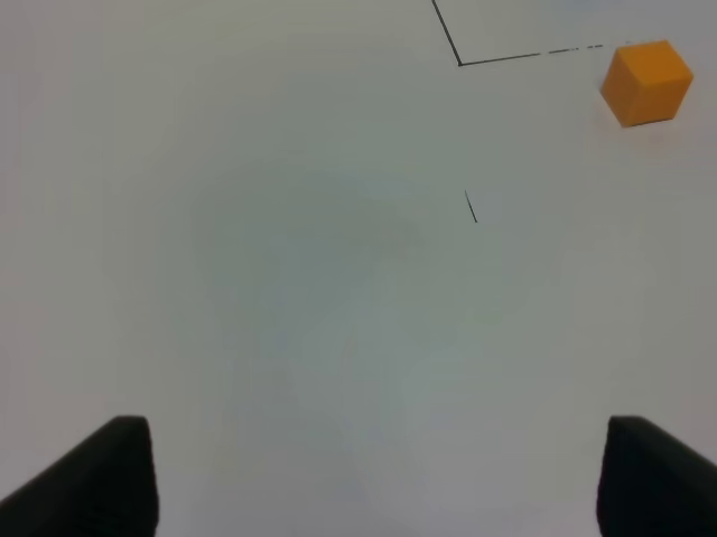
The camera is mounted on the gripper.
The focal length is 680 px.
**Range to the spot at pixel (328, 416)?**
About 34.3 centimeters.

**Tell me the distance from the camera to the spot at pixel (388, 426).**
About 33.9 centimeters.

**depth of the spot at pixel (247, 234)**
About 41.5 centimeters.

